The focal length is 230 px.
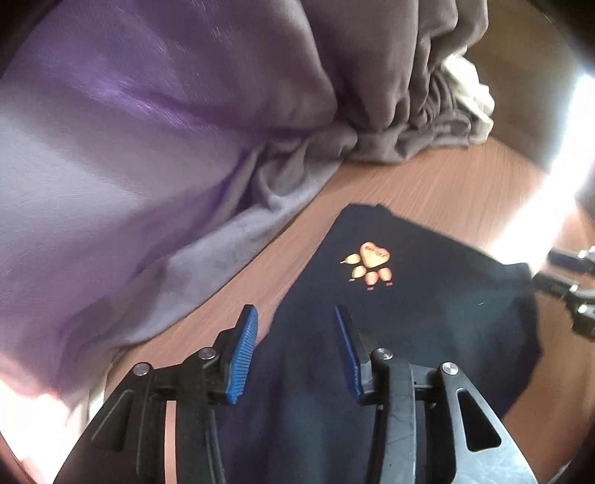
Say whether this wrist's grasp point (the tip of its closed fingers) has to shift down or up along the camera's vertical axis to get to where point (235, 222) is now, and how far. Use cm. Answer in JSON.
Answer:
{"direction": "up", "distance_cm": 6.1}

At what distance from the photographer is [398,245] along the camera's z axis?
19.5cm

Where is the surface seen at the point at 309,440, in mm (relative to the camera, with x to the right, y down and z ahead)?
(9, 126, 113)

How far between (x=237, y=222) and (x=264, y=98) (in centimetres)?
11.3

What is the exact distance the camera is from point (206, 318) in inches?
7.59

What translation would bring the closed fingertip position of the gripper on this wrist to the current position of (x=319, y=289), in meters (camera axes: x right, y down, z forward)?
(0.019, -0.004, 0.052)

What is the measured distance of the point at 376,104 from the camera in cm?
19.5

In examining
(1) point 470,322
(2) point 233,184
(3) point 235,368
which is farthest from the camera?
(2) point 233,184

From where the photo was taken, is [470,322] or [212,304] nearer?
[470,322]

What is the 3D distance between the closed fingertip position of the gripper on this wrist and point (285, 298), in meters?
0.056

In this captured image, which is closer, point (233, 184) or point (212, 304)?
point (212, 304)

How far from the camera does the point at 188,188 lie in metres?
0.176

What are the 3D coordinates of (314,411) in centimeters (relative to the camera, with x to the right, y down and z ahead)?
(1.3, 10.9, 12.7)

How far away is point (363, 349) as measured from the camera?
2.94 inches

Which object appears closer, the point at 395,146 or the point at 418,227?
the point at 418,227

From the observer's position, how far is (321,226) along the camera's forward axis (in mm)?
228

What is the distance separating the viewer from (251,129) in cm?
20.2

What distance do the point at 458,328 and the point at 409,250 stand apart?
8.4 centimetres

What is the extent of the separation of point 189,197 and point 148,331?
0.449 feet

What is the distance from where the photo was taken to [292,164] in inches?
9.49

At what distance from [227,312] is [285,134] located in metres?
0.191

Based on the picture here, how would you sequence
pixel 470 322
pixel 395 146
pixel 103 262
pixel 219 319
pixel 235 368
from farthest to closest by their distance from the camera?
1. pixel 395 146
2. pixel 219 319
3. pixel 470 322
4. pixel 103 262
5. pixel 235 368

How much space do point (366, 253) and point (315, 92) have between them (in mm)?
153

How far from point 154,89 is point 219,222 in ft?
0.455

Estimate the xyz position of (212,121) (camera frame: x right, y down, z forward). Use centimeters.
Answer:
(-7.5, -11.6, 17.2)

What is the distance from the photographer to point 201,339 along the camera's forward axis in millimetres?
181

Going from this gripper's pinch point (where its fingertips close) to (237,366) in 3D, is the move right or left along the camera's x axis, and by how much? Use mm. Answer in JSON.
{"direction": "left", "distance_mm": 21}
